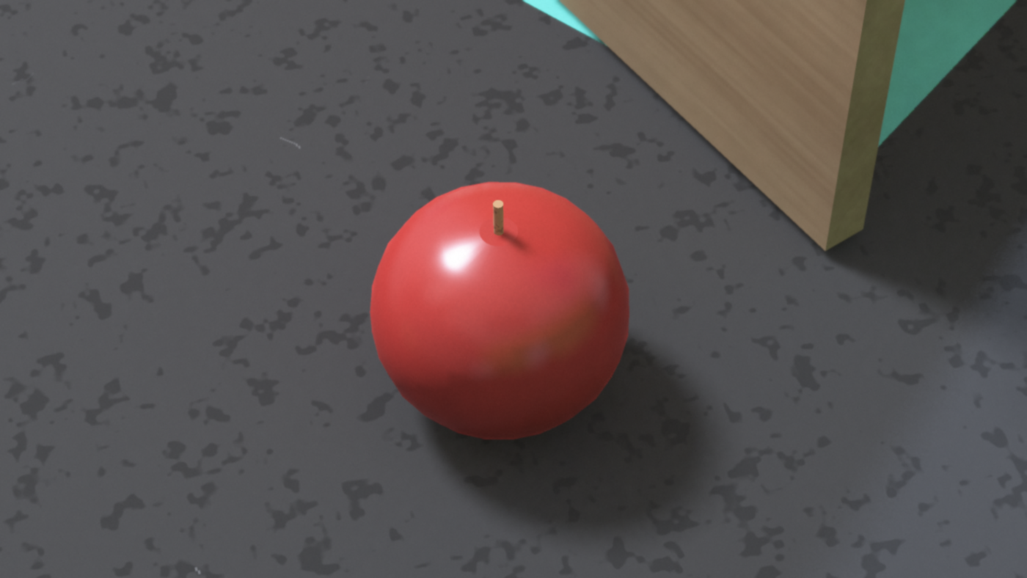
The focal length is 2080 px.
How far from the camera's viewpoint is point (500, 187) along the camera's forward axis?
52.9cm

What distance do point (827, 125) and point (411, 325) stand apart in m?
0.128

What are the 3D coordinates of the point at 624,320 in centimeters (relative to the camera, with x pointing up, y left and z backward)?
(-0.8, -2.8, -52.7)

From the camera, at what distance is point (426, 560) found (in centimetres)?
52.5

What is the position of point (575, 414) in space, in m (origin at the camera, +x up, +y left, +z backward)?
(-0.032, -0.016, -0.530)

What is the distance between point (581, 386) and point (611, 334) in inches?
0.59

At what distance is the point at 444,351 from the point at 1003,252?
0.176 metres

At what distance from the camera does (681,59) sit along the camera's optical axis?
23.76 inches

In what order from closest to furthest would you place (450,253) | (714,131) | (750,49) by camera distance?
(450,253) < (750,49) < (714,131)

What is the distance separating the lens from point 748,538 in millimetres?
528

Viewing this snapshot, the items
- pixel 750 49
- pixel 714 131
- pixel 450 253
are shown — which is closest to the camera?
pixel 450 253

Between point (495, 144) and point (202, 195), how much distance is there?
87mm

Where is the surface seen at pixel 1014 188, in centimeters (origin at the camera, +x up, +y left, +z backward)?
(2.9, -14.5, -60.4)

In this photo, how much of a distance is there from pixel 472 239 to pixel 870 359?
0.403 feet

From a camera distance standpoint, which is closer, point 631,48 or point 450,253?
point 450,253

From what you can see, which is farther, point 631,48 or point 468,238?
point 631,48

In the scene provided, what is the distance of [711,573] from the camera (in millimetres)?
522

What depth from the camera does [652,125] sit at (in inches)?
24.47

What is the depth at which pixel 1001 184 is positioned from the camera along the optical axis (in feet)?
1.985

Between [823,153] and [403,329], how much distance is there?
130 mm

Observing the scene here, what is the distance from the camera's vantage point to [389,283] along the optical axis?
0.520 meters

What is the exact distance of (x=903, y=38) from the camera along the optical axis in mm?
644

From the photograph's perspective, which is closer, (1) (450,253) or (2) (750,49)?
(1) (450,253)
